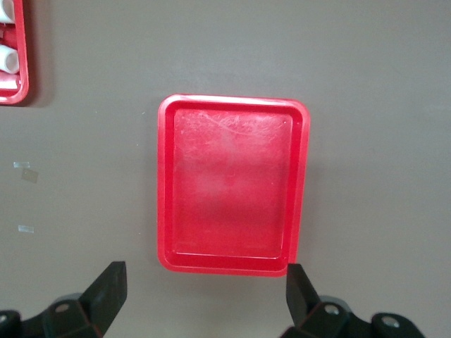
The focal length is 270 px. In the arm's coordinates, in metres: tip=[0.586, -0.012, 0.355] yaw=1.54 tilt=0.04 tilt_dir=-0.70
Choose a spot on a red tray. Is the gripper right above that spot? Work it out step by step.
Red tray: pixel (232, 153)
Where the gripper would land: (224, 174)
Error right in the picture ≈ 0.017 m
Error up in the picture ≈ 0.041 m
Picture right, in the arm's axes = (cos(yaw), sin(yaw)) = (cos(1.54), sin(1.54)) = (0.031, 1.000)
Picture up, in the arm's axes = (-sin(yaw), cos(yaw)) = (-1.000, 0.031)
Move = error right · picture right + error up · picture up = 0.017 · (0.031, 1.000) + 0.041 · (-1.000, 0.031) = (-0.040, 0.018) m
Target = tip + move = (0.586, -0.012) + (-0.040, 0.018) = (0.546, 0.006) m
Length of the move = √((-0.040)² + 0.018²) = 0.044 m
Lined up (within 0.02 m)? 0.044 ≥ 0.02, so no
